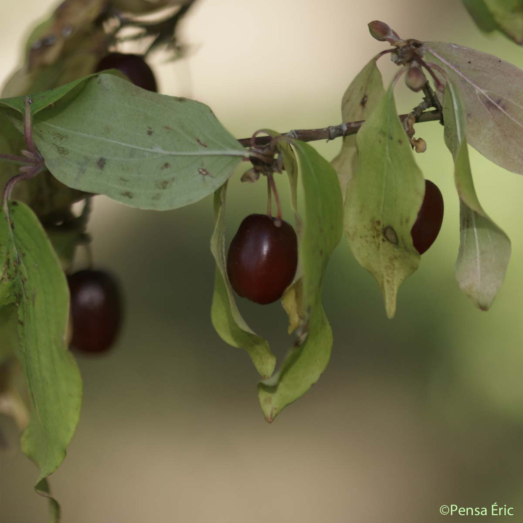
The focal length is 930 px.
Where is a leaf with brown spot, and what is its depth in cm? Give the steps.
Pixel: (134, 142)
Opposite edges: (0, 102), (236, 165)
Size in the image = sqrt((236 - 0)**2 + (165 - 102)**2) = 244 px
Actual size ~ 4.2 cm
Distance = focal length * actual size / size in the image = 930 * 4.2 / 244 = 16.0 cm
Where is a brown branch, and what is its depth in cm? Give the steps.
Pixel: (334, 130)
Opposite edges: (241, 143), (442, 115)
Size in the image = sqrt((442 - 241)**2 + (143 - 115)**2) = 203 px
Actual size ~ 3.8 cm
Distance = focal length * actual size / size in the image = 930 * 3.8 / 203 = 17.4 cm
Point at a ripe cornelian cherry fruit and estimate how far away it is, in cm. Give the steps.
Pixel: (262, 258)
Opposite edges: (255, 302), (269, 216)
Size in the image = sqrt((269 - 255)**2 + (302 - 216)**2) = 87 px
Actual size ~ 1.7 cm
Distance = focal length * actual size / size in the image = 930 * 1.7 / 87 = 18.2 cm
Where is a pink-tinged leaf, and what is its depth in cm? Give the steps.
Pixel: (473, 217)
Opposite edges: (448, 82), (489, 306)
Size in the image = sqrt((489 - 448)**2 + (306 - 82)**2) = 228 px
Actual size ~ 4.0 cm
Distance = focal length * actual size / size in the image = 930 * 4.0 / 228 = 16.3 cm
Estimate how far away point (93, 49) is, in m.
0.211
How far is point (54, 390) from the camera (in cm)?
15.5
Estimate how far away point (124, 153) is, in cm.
16.0
